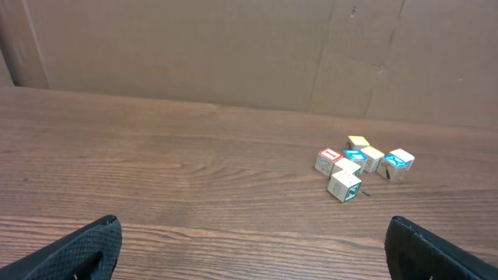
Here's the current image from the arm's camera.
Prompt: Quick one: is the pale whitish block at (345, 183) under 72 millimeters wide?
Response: Yep.

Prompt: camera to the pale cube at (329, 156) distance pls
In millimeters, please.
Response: ~404 millimeters.

